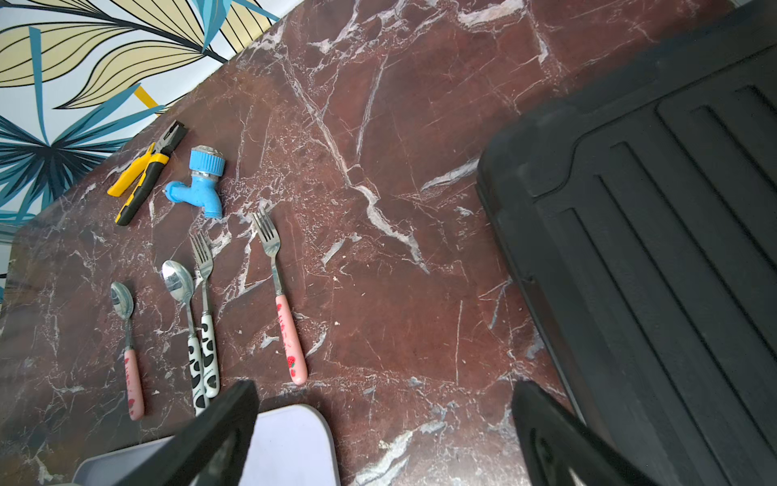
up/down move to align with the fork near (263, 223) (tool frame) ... Down by 3.9 cm.
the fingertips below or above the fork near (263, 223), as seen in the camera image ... Below.
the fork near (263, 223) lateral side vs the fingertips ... Left.
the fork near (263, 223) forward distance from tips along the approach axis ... 23.1 cm.
